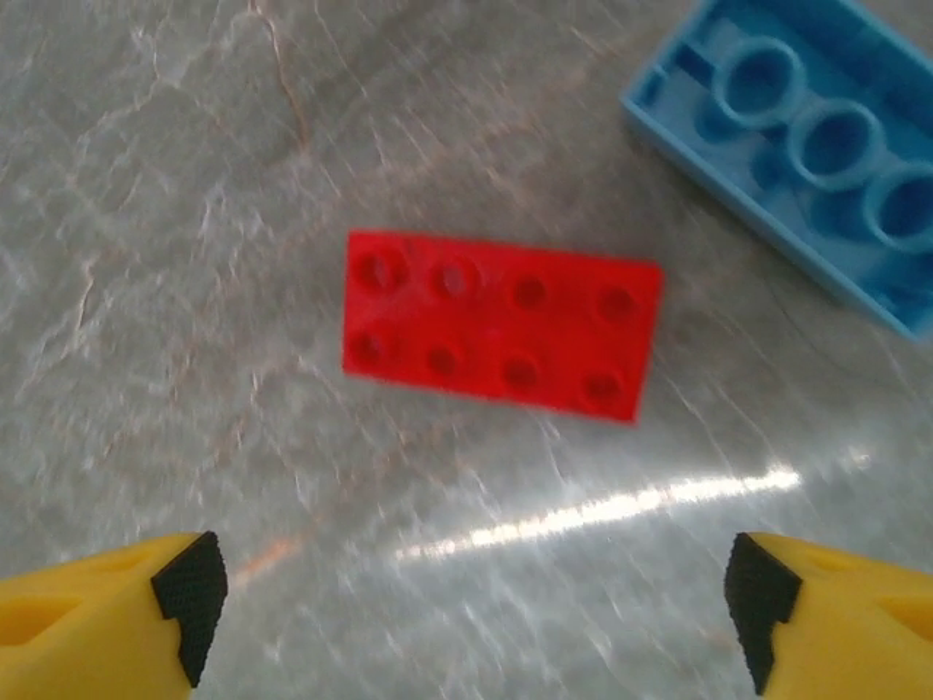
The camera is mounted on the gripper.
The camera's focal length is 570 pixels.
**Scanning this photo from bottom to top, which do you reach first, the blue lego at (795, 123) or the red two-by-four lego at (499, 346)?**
The red two-by-four lego

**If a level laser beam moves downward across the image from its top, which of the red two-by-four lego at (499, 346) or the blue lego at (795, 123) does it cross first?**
The blue lego

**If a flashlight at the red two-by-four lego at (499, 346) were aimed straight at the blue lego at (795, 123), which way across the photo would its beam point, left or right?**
Right

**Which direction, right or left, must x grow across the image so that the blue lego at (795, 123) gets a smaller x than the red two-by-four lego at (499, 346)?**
Left

